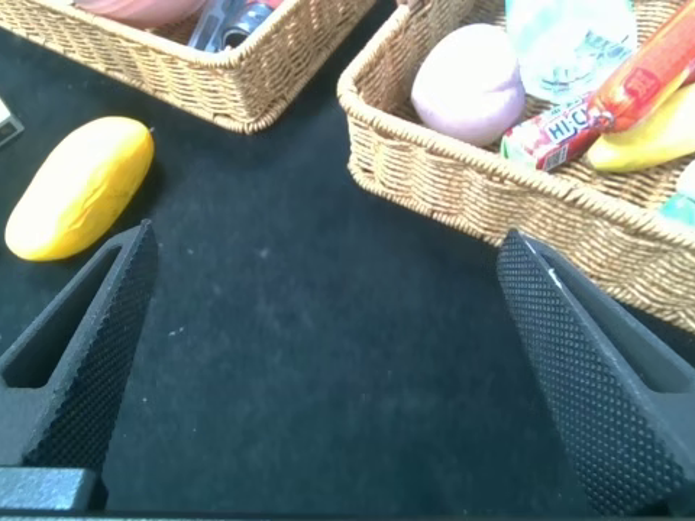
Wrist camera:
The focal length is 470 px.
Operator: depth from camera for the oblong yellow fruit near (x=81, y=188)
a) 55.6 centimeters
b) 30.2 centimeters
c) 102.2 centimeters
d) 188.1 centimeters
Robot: b) 30.2 centimeters
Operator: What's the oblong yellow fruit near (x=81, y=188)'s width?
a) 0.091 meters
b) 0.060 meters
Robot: b) 0.060 meters
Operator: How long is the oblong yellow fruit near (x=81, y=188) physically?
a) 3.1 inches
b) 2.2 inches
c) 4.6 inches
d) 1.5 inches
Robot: c) 4.6 inches
